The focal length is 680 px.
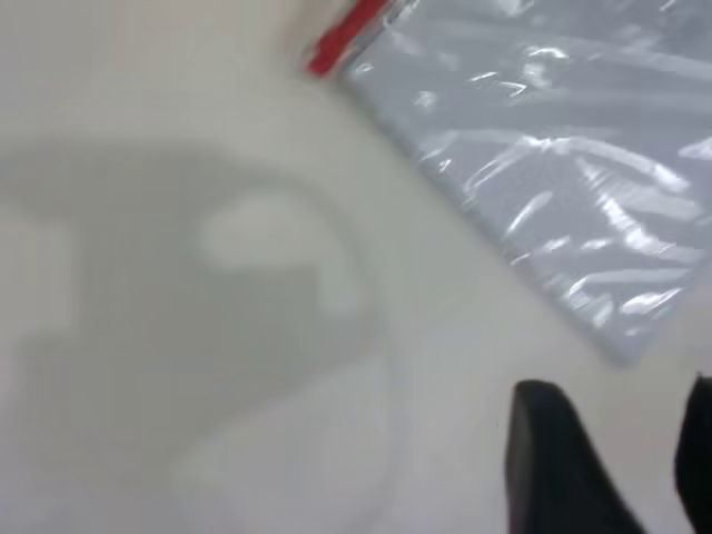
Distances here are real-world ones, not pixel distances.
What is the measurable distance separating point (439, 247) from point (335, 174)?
0.064m

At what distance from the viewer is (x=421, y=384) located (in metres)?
0.341

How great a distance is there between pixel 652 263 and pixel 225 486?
24.9 cm

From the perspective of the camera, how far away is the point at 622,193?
0.359 m

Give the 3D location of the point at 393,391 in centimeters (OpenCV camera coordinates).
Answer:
(1.5, 5.7, 33.7)

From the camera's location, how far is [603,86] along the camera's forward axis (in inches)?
13.66

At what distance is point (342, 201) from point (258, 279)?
53mm

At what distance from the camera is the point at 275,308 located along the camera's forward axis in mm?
315

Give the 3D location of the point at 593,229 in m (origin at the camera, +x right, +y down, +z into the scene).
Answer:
(0.120, -0.024, 0.357)

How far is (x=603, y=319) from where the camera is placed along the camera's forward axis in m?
0.366

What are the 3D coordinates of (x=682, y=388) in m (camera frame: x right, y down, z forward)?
(0.179, 0.064, 0.386)

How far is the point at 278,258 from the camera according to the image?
313mm

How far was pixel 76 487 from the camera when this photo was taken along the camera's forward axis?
0.299m

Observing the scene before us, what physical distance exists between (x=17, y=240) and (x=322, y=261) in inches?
5.05

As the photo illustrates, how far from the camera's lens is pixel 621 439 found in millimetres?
378

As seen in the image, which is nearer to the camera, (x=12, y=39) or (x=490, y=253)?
(x=12, y=39)

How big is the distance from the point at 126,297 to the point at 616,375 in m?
0.256

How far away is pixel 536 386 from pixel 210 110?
210 millimetres

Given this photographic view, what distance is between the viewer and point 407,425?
341 millimetres
